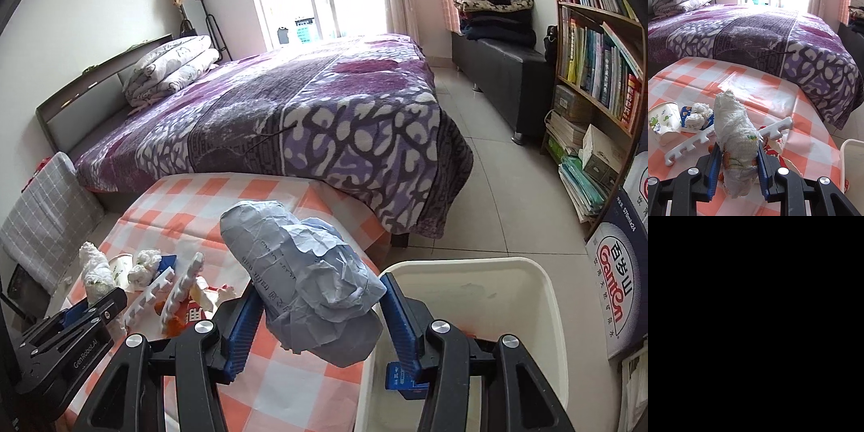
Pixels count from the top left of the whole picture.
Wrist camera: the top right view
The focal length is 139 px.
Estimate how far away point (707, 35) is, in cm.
48.2
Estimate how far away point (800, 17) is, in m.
0.783
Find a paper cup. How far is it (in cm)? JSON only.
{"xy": [664, 121], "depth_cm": 24.9}
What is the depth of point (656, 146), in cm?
25.3
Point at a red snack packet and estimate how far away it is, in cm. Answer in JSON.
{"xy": [771, 150], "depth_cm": 19.0}
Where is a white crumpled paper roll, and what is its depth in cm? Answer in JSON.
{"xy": [735, 133], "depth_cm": 9.7}
